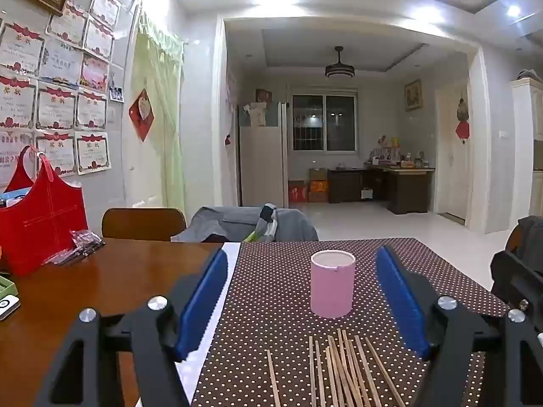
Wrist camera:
The actual distance between the pink cup at (332, 284) and the bare wooden table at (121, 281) is close to 50 cm.
The depth of the wooden chopsticks is 26 cm.
The physical width of the pink cup comes out to 8 cm.
Of the two, the pink cup and the brown dotted cloth, the one nearest the camera is the pink cup.
